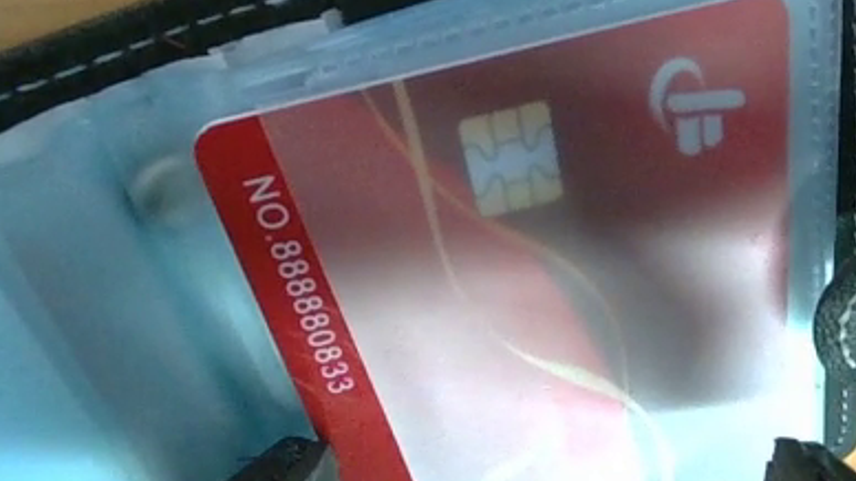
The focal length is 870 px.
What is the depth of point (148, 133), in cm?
7.0
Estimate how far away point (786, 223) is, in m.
0.10
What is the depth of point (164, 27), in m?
0.07
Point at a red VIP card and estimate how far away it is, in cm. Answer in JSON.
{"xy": [515, 252], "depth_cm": 8.6}
